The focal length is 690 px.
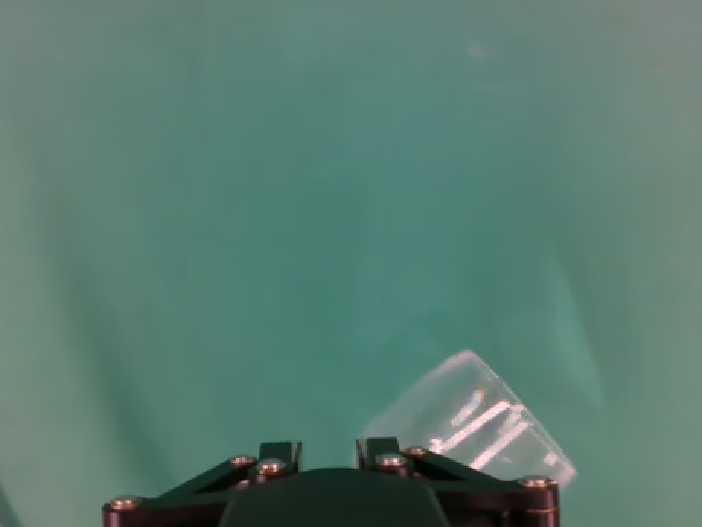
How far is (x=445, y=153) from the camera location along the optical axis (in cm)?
37.5

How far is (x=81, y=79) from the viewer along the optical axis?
34.1 cm

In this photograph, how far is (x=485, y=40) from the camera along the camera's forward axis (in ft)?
1.213

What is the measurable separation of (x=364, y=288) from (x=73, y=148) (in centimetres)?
16.7

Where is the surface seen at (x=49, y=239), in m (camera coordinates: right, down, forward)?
(-0.154, -0.012, 0.349)

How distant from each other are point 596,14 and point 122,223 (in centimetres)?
27.5

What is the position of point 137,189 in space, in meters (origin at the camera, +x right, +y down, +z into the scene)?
(-0.110, -0.038, 0.352)

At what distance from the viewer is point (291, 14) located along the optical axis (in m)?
0.353

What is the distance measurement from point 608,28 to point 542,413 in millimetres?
219

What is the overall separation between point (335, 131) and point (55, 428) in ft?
0.711

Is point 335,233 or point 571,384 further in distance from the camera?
point 571,384

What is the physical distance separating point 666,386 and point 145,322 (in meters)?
0.306

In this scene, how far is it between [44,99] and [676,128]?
0.339m

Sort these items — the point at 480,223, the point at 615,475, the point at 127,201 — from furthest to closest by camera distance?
1. the point at 615,475
2. the point at 480,223
3. the point at 127,201

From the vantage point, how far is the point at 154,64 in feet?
1.135

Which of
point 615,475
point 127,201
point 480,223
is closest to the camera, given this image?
point 127,201

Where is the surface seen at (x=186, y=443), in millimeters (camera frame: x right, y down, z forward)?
(-90, 99, 376)

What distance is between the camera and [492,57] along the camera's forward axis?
0.372 meters

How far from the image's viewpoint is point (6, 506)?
364 millimetres

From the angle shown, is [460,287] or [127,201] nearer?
[127,201]

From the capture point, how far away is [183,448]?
1.233ft

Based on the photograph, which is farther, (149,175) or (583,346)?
(583,346)

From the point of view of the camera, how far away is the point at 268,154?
36.1cm
